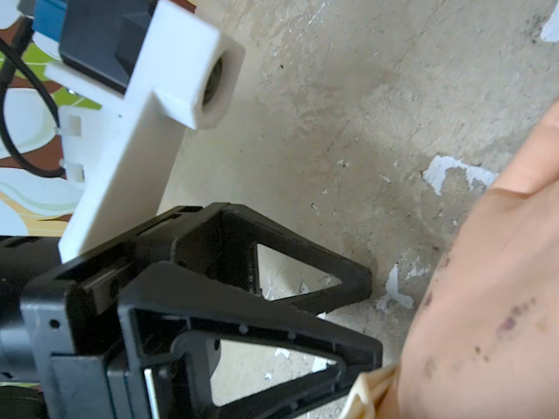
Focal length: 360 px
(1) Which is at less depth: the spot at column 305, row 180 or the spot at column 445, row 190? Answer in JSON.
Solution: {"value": "spot at column 445, row 190"}
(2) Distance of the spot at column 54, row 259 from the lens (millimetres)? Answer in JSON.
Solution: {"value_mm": 155}
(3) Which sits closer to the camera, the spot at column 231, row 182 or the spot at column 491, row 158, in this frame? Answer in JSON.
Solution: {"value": "spot at column 491, row 158"}
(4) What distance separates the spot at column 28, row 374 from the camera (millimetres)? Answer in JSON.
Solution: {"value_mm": 150}
